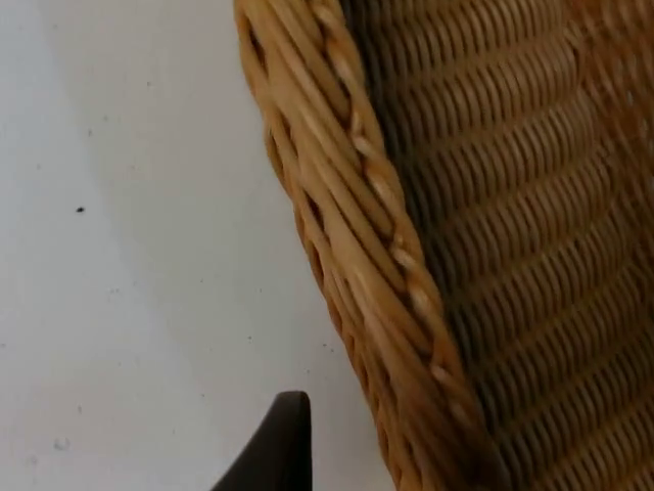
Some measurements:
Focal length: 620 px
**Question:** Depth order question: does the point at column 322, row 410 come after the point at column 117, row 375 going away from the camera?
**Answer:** yes

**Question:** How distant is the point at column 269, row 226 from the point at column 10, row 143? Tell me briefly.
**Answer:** roughly 0.075 m

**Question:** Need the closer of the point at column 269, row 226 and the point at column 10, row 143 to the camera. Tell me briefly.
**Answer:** The point at column 10, row 143 is nearer the lens.

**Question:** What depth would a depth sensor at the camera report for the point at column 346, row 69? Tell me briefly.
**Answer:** The camera is 0.142 m from the point at column 346, row 69.

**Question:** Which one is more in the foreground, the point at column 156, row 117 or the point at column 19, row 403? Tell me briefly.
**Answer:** Closer: the point at column 19, row 403

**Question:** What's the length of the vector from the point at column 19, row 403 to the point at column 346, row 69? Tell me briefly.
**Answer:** Best guess: 0.114 m.

